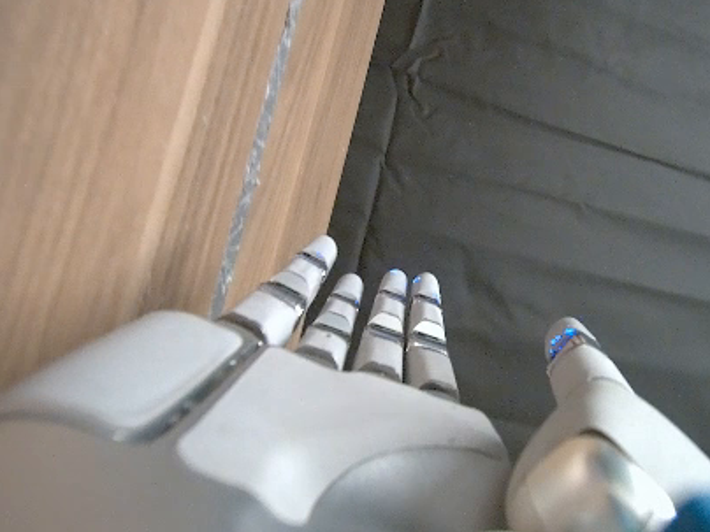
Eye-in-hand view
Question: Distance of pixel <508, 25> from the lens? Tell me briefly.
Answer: It's about 53.2 cm away.

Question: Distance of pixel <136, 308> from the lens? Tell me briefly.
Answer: It's about 19.9 cm away.

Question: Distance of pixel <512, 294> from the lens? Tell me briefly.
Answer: It's about 50.1 cm away.

